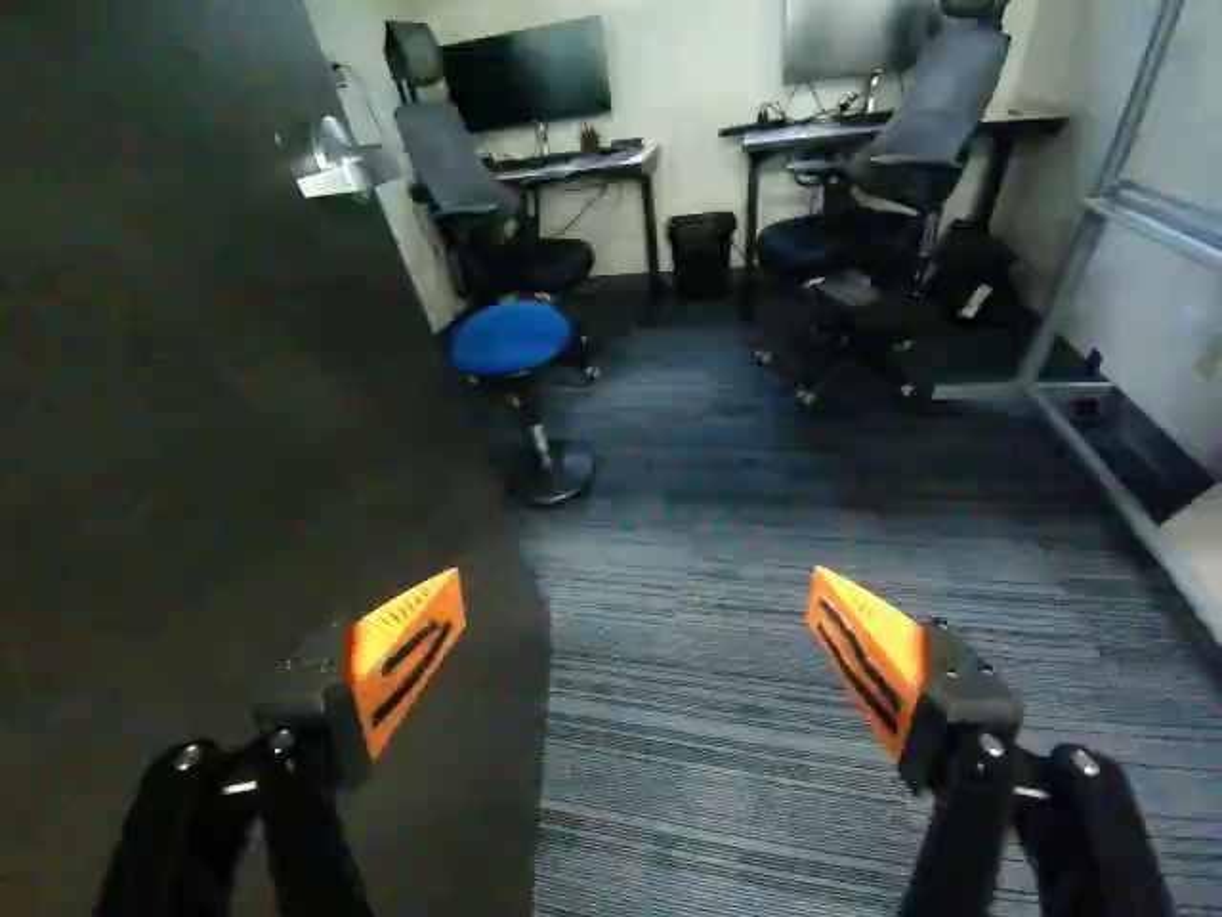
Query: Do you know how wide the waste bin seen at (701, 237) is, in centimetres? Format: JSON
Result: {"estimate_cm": 32.0}
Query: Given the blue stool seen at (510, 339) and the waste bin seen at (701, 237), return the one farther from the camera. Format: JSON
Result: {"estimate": "waste bin"}
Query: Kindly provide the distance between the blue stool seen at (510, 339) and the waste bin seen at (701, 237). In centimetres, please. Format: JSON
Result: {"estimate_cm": 175.3}
